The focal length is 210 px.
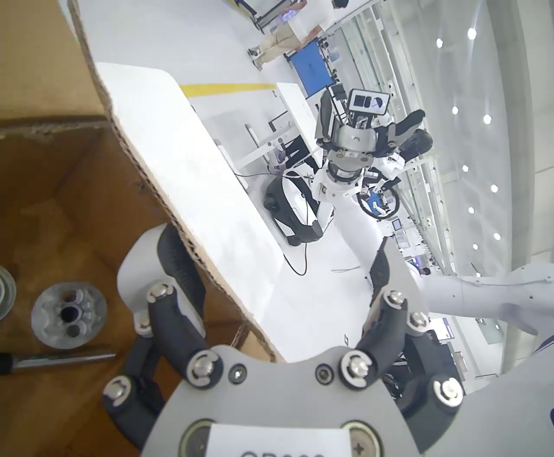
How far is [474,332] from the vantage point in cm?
467.5

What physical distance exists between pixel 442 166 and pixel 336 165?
7.928 m

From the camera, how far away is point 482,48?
431.2cm

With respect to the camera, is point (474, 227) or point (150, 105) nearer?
point (150, 105)

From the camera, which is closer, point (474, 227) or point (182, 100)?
point (182, 100)

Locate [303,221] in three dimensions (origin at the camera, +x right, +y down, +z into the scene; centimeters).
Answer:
(19.5, -6.3, 187.7)

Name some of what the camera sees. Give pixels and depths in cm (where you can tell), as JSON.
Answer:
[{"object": "clear round spool", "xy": [69, 314]}, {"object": "metal rod", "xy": [60, 359], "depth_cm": 17.9}]

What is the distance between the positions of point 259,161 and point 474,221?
23.399ft

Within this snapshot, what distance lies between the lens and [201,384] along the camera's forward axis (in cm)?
5.2

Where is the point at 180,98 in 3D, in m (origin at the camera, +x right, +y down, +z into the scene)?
(-0.252, -0.324, 0.495)

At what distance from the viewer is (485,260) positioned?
5927 millimetres

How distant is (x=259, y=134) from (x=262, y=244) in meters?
2.166

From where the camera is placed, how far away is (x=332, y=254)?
127.05 inches

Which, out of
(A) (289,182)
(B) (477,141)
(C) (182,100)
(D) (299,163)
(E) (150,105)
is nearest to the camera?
(E) (150,105)

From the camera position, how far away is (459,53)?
15.910 feet

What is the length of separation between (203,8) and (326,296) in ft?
11.870

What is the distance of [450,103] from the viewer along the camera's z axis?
18.326 feet

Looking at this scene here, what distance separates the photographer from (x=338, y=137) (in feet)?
0.970
